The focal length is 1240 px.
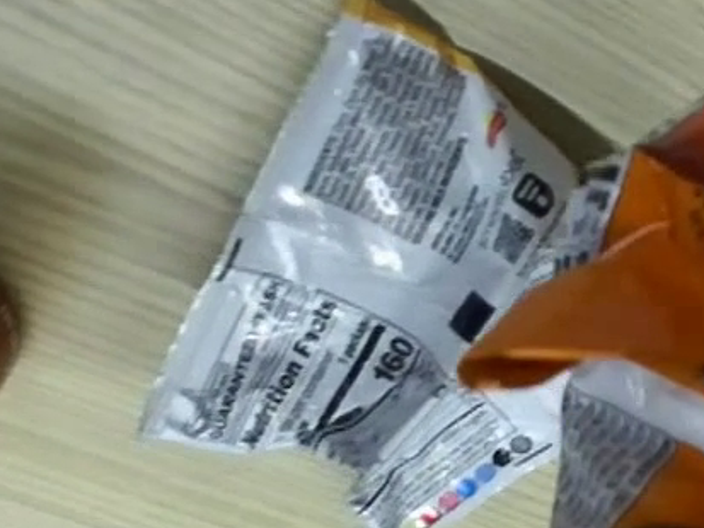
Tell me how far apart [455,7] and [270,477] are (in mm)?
155

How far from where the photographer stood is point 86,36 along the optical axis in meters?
0.32

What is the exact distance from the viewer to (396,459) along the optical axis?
0.32m

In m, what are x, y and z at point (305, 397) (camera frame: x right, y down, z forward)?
(-0.011, 0.034, 0.324)

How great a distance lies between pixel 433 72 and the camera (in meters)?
0.31

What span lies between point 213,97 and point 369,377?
3.11 inches

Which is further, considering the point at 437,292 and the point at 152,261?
the point at 152,261

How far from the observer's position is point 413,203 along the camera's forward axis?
311mm

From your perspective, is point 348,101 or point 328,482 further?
point 328,482

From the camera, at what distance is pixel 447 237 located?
31.4 cm

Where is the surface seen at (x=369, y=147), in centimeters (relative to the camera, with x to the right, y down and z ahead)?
(0.5, -2.8, 30.7)

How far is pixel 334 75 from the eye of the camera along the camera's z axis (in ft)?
1.00

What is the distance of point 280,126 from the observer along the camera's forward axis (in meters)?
0.33

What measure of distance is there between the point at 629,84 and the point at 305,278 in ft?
0.31

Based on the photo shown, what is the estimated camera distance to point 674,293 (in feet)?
0.49

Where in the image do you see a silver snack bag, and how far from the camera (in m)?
(382, 212), 0.313 m

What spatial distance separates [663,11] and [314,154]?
92mm

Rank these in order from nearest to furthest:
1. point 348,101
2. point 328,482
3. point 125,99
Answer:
point 348,101, point 125,99, point 328,482
